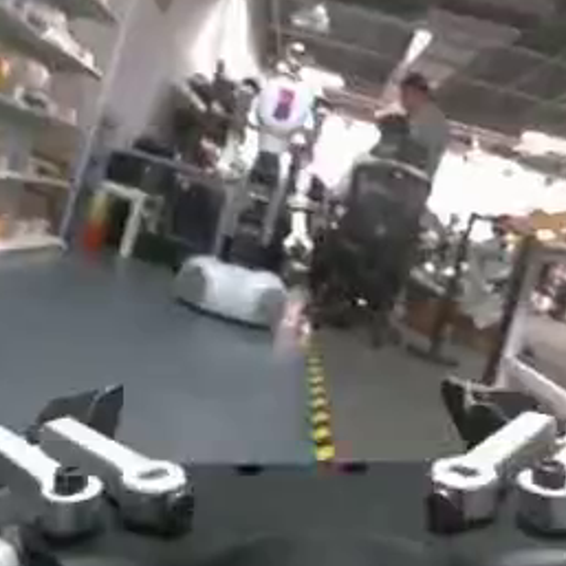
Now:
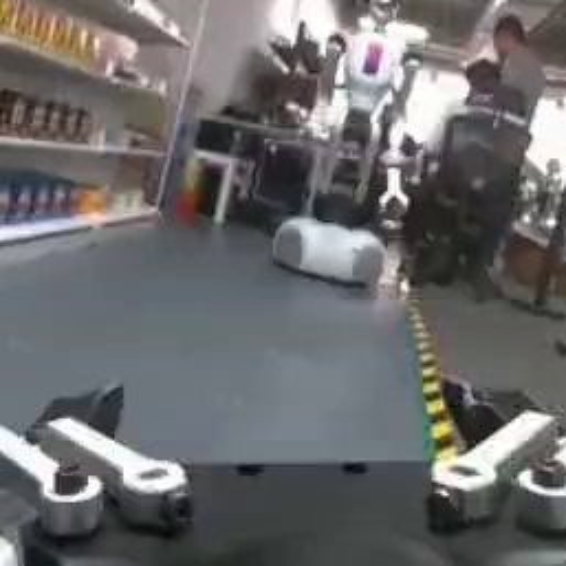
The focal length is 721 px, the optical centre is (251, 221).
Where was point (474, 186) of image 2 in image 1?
[377, 233]
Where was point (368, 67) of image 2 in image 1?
[279, 112]
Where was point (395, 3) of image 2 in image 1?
[308, 51]
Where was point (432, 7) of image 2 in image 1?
[349, 57]
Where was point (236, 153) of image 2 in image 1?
[146, 187]
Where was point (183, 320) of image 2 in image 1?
[74, 357]
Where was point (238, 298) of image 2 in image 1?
[135, 336]
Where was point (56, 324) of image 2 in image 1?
out of view
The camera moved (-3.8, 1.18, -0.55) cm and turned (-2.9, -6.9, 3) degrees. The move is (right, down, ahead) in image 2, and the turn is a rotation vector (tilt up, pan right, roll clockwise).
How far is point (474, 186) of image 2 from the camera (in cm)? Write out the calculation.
Same point in image 1: (377, 233)
Lens distortion: small
Corrected for the turn = (377, 233) rotated by (2.9, 6.9, -3) degrees = (468, 187)
Parallax in x = 468 - 474 = -6 px, too small to triangulate
Depth ≈ 373.4 cm
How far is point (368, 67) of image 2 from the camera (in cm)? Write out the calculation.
Same point in image 1: (279, 112)
Lens distortion: small
Corrected for the turn = (279, 112) rotated by (2.9, 6.9, -3) degrees = (361, 69)
Parallax in x = 361 - 368 = -7 px, too small to triangulate
Depth ≈ 339.1 cm
